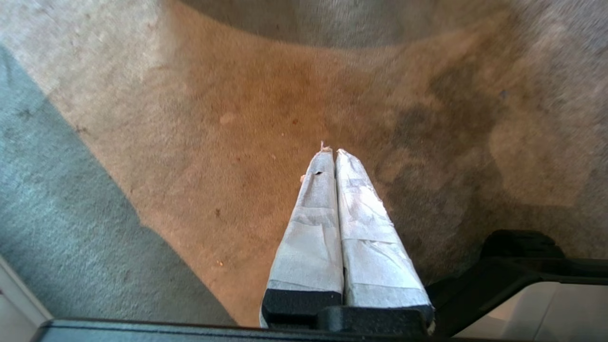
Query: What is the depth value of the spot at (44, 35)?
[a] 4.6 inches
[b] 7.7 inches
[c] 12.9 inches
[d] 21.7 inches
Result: [d] 21.7 inches
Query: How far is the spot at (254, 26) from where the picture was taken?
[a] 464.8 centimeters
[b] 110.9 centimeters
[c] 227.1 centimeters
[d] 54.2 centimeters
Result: [d] 54.2 centimeters
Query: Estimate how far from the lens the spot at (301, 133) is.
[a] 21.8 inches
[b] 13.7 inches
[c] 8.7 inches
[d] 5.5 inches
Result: [a] 21.8 inches
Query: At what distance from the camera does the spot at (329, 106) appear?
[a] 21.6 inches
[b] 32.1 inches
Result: [a] 21.6 inches
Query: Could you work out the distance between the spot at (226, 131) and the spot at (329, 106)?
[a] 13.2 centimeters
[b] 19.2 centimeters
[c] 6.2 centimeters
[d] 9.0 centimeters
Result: [b] 19.2 centimeters
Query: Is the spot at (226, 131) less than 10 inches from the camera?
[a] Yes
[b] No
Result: [b] No
